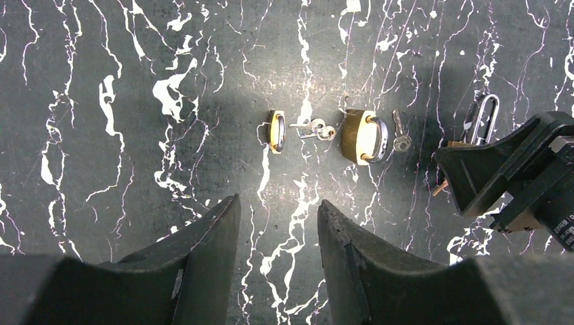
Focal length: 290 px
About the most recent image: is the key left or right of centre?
right
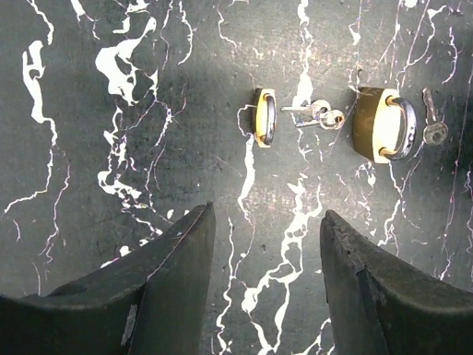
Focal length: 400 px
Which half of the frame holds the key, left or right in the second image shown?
right
